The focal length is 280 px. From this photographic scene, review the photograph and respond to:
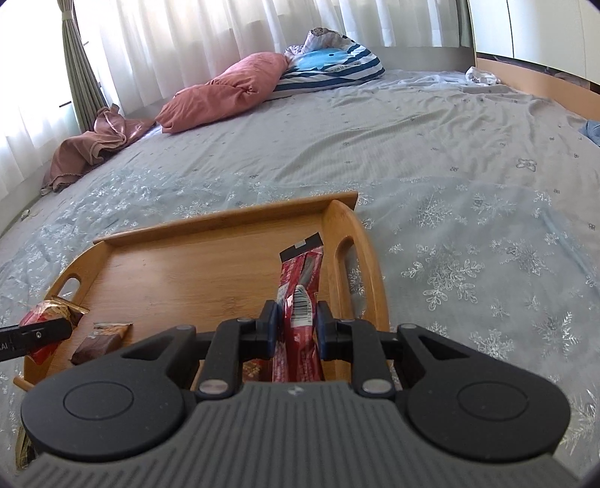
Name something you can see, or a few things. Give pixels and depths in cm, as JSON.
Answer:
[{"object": "long red snack bar", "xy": [300, 285], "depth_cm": 15.4}]

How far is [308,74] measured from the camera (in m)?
1.025

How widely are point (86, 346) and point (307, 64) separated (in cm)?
123.9

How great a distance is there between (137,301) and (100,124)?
1504 mm

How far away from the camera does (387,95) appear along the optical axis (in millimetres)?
775

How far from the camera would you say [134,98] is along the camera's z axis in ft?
4.556

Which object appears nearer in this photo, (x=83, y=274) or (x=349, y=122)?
(x=83, y=274)

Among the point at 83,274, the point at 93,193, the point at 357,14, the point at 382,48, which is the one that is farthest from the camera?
the point at 382,48

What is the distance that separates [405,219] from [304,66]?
42.06 inches

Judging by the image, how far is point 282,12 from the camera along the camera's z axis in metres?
1.146

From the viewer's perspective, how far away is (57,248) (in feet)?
1.328

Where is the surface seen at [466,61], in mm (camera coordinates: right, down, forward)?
(1002, -1047, 1179)

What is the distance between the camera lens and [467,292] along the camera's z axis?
0.631ft

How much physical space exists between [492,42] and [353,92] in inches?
32.23

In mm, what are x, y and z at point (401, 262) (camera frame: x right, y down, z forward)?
(92, 21, 233)

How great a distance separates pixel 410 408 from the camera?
0.156ft

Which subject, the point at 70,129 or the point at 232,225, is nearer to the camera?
the point at 232,225

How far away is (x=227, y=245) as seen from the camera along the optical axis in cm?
29.8
